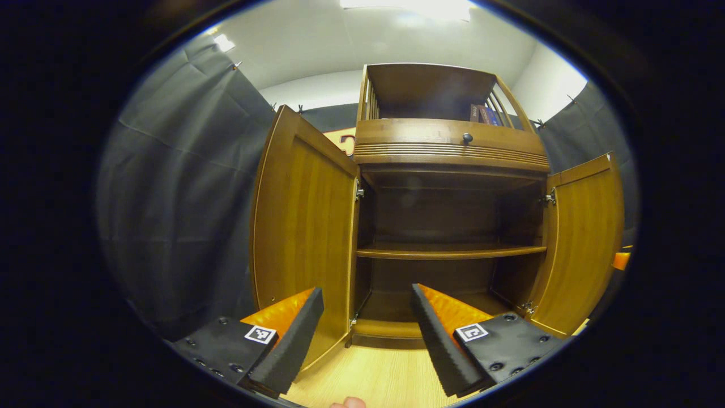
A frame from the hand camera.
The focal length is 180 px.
Q: Guess how far the brown wooden shoe cabinet seen at (450, 153) is from the lens.
A: 86.4 cm
B: 38.9 cm
C: 58.0 cm
D: 26.1 cm
A: B
Q: Give me the depth of the top shelf seen at (484, 113).
A: 96.5 cm
B: 19.7 cm
C: 33.5 cm
D: 56.8 cm
A: D
Q: Find the distance between pixel (379, 152) and the camera.
A: 42.8 cm
B: 84.7 cm
C: 21.6 cm
D: 10.9 cm
A: A
Q: the depth at the dark knob seen at (467, 137)?
A: 53.9 cm
B: 25.0 cm
C: 36.7 cm
A: C
Q: Find the distance between pixel (385, 277) and the camera.
A: 24.8 cm
B: 42.8 cm
C: 73.9 cm
A: C
